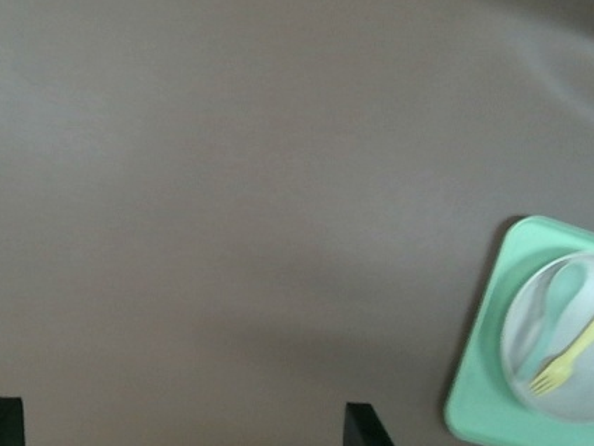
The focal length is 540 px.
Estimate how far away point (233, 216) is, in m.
0.588
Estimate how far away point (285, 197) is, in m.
0.591
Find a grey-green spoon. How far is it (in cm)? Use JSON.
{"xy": [568, 281], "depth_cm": 61.1}
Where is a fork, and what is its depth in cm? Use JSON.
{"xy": [555, 375], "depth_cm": 61.7}
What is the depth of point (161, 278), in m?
0.585
